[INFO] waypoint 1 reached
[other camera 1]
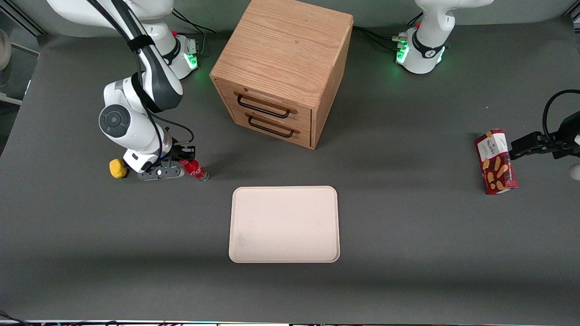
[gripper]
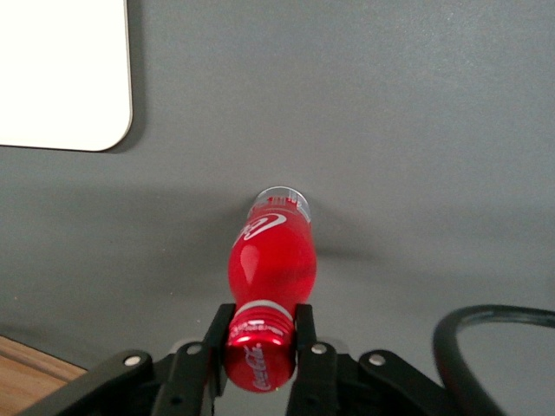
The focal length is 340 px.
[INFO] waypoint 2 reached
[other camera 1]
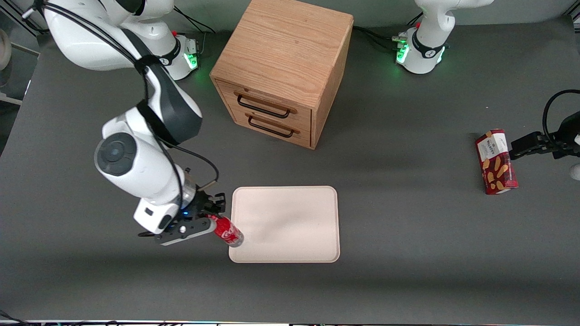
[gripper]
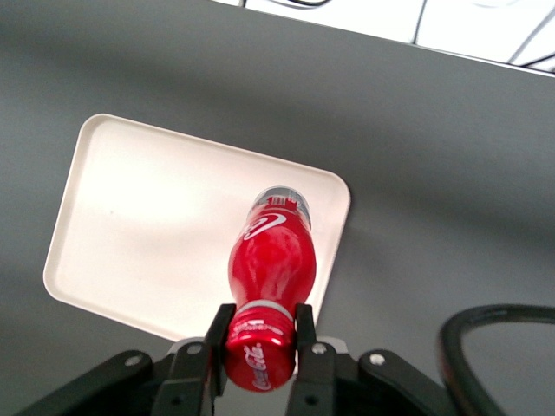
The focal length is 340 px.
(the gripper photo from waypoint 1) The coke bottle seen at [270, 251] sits 7.0 in from the camera.
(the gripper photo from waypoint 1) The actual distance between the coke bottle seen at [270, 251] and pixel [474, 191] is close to 8.2 in.
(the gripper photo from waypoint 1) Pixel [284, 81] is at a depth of 10.6 in.
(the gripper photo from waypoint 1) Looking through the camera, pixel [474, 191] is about 11.3 in away.
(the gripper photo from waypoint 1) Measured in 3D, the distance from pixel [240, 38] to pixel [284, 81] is 1.9 in.
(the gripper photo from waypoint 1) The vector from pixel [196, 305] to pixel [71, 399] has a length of 9.4 in.
